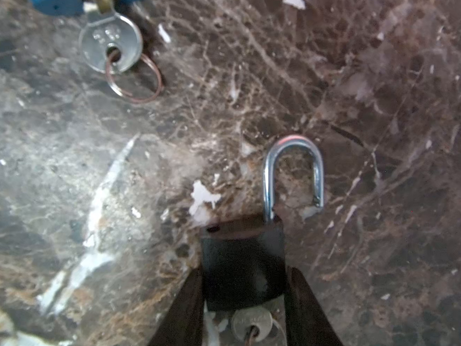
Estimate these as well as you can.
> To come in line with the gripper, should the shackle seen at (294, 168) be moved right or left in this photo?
Left.
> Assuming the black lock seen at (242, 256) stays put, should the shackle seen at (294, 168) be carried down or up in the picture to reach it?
Down.
